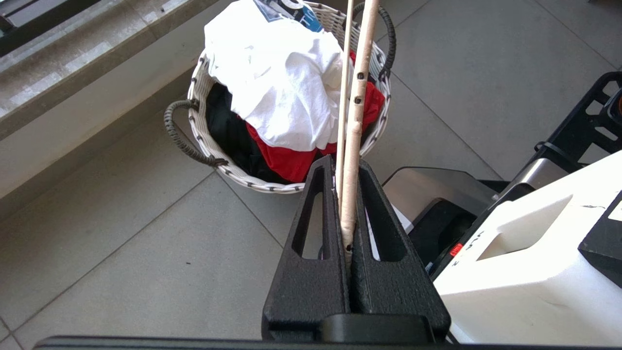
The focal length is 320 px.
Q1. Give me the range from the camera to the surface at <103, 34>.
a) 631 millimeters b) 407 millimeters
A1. a

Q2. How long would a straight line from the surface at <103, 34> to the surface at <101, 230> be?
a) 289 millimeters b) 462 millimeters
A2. b

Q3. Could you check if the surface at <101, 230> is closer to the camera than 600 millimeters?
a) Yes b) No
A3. b

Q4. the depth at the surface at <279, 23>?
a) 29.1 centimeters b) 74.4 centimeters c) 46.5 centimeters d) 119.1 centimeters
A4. c

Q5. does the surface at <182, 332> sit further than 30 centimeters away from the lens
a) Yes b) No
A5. a

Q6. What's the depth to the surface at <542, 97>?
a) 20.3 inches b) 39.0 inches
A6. b

